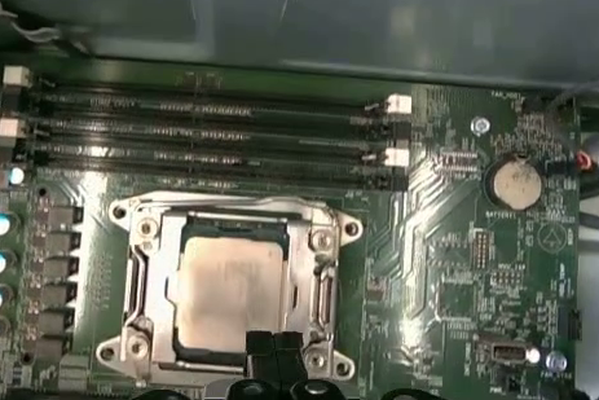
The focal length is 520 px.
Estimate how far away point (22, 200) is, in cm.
20.6
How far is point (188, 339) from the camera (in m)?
0.197
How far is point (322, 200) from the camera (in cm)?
21.0
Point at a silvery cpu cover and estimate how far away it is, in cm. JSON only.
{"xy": [146, 281], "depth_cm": 20.0}
